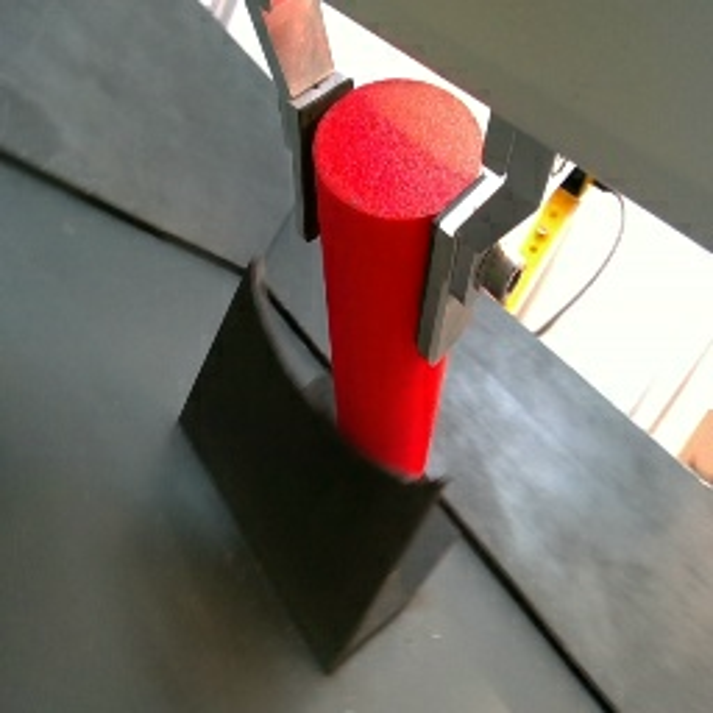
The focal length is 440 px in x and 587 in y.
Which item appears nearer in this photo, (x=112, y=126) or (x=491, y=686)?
(x=491, y=686)

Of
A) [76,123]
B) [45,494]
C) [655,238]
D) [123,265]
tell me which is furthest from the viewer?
[655,238]

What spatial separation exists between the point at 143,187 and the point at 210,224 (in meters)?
0.077

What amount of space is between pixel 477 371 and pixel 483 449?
71 millimetres

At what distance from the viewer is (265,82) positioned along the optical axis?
0.542 meters

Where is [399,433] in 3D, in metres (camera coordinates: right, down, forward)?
(0.020, 0.021, 0.170)

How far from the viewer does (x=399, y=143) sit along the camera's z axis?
12.5cm

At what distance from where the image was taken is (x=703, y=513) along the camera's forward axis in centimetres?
38.2

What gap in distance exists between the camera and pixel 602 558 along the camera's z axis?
1.170 ft

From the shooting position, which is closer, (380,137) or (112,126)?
(380,137)

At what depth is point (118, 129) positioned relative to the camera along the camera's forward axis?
1.205ft

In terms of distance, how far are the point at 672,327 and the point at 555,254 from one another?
0.479 ft

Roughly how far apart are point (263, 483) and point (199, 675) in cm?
6.8

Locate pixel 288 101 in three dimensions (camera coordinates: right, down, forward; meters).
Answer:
(-0.018, -0.059, 0.132)

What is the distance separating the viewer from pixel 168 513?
0.173 meters

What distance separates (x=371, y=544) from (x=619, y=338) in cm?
48.8

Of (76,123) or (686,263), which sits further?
(686,263)

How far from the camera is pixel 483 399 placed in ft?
1.417

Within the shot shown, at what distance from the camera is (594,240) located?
21.83 inches

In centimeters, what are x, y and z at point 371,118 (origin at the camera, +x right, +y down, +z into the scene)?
(0.7, -5.4, 13.0)

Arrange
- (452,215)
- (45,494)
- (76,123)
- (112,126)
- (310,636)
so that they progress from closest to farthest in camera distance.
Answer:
(452,215) < (45,494) < (310,636) < (76,123) < (112,126)

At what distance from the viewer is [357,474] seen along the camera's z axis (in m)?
0.170

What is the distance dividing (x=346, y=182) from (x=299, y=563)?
11.9cm
